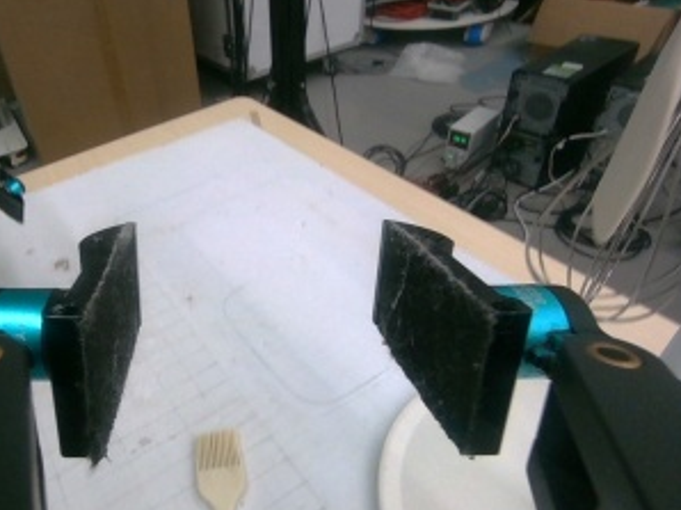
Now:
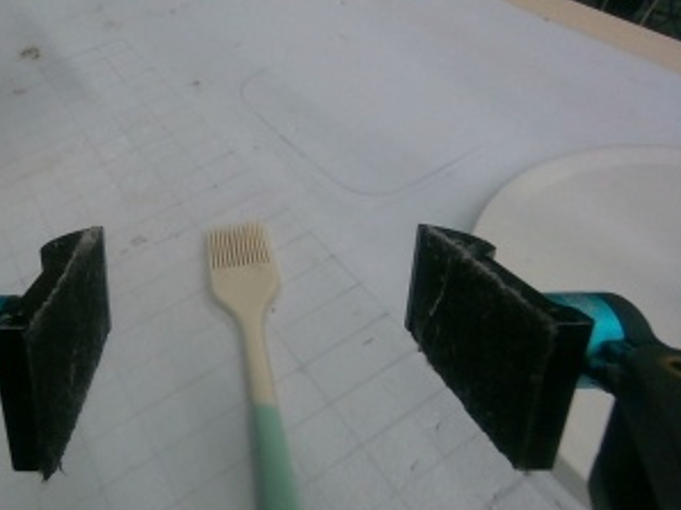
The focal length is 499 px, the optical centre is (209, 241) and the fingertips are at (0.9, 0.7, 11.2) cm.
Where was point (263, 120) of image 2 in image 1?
[240, 333]
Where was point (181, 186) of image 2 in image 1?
[177, 393]
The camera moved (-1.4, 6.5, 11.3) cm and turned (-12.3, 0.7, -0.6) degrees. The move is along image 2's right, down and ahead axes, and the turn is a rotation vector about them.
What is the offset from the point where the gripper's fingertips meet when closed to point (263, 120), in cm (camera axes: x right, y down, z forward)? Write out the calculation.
Same point in image 1: (240, 333)
Lens distortion: small
Without the rotation = (240, 333) rotated by (12.3, -0.7, 0.6) degrees = (233, 225)
Shift in y = 225 − 120 = 105 px
Pixels from centre = 225 − 241 = -16 px
Depth = (focal length × move down − pixels from centre × move ahead) ÷ shift = (499 × 6.5 − (-16) × 11.3) ÷ 105 = (3243.5 − (-180.8)) ÷ 105 = 3424.3 ÷ 105 = 32.6 cm
Right of the camera = (x − centre x) × depth ÷ focal length = (263 − 209) × 32.6 ÷ 499 = 3.5 cm
Down from the camera = (y − centre y) × depth ÷ focal length = (120 − 241) × 32.6 ÷ 499 = -7.9 cm
From the fingertips = (right, down, depth) − fingertips = (3.5, -7.9, 32.6) − (0.9, 0.7, 11.2) = (2.6, -8.6, 21.4) cm
Would closing now pinch that exact spot? no
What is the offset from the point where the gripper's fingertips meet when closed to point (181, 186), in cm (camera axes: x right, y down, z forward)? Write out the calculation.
Same point in image 1: (177, 393)
Lens distortion: small
Without the rotation = (177, 393) rotated by (12.3, -0.7, 0.6) degrees = (171, 281)
Shift in y = 281 − 186 = 95 px
Pixels from centre = 281 − 241 = 40 px
Depth = (focal length × move down − pixels from centre × move ahead) ÷ shift = (499 × 6.5 − 40 × 11.3) ÷ 95 = (3243.5 − 452) ÷ 95 = 2791.5 ÷ 95 = 29.4 cm
Right of the camera = (x − centre x) × depth ÷ focal length = (181 − 209) × 29.4 ÷ 499 = -1.6 cm
Down from the camera = (y − centre y) × depth ÷ focal length = (186 − 241) × 29.4 ÷ 499 = -3.2 cm
From the fingertips = (right, down, depth) − fingertips = (-1.6, -3.2, 29.4) − (0.9, 0.7, 11.2) = (-2.5, -3.9, 18.2) cm
Would closing now pinch that exact spot? no
